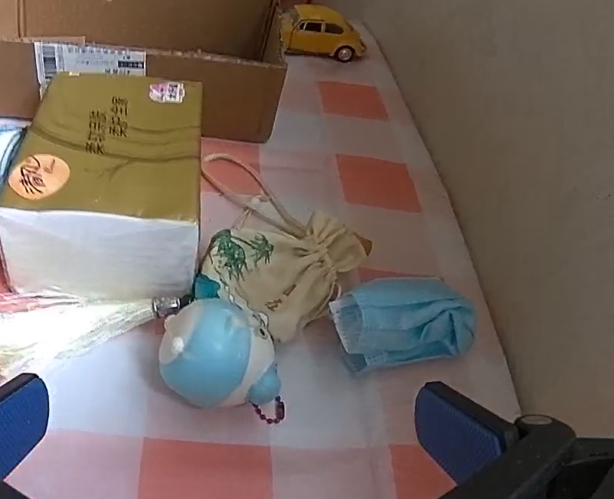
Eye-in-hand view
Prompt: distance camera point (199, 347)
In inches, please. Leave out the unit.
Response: 9

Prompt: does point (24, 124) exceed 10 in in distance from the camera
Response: Yep

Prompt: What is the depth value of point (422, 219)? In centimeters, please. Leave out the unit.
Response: 38

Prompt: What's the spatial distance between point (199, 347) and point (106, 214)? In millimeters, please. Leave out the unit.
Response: 73

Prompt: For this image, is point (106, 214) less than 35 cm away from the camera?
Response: Yep

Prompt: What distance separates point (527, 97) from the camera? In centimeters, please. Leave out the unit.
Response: 33

